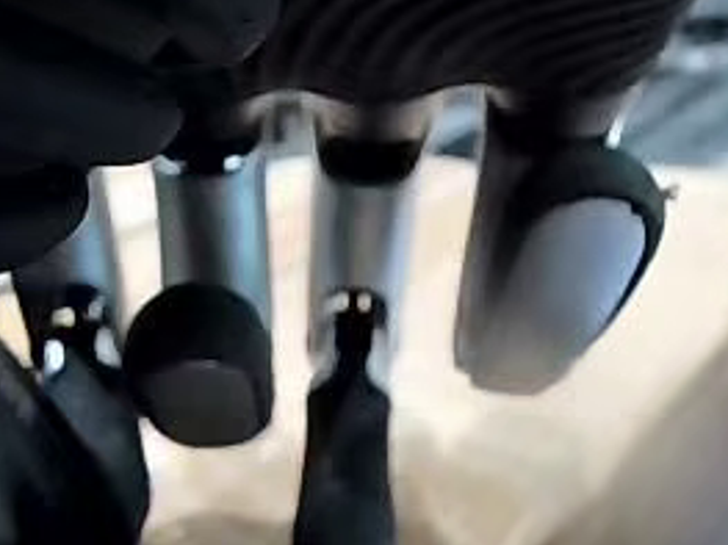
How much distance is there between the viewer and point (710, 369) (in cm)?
16.4

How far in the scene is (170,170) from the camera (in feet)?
0.364

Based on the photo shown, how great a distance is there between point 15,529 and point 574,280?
0.238ft

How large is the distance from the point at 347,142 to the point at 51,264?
0.133 feet

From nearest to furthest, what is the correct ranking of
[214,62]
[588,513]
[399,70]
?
[214,62], [399,70], [588,513]

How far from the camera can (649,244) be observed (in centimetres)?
10.9

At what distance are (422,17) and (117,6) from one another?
0.123 feet

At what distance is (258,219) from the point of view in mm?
119

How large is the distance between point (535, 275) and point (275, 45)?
0.042m

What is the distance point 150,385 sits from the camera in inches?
3.97

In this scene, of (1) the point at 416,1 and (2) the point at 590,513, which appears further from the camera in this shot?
(2) the point at 590,513

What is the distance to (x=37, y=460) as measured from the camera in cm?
8.9

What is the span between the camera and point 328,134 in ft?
0.371

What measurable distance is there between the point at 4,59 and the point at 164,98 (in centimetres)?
1.7

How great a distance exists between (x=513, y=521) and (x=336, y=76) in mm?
78

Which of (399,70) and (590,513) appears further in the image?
(590,513)

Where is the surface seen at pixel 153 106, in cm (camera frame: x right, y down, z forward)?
(-1.6, -1.3, 6.7)

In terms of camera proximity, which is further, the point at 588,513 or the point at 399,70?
the point at 588,513

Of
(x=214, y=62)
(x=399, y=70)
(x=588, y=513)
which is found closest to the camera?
(x=214, y=62)

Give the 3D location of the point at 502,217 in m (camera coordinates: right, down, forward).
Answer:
(0.016, -0.006, 0.108)

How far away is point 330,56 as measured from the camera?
9.4 centimetres

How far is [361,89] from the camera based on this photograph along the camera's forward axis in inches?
3.93

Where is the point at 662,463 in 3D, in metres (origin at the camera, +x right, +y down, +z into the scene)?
(0.053, 0.035, 0.157)
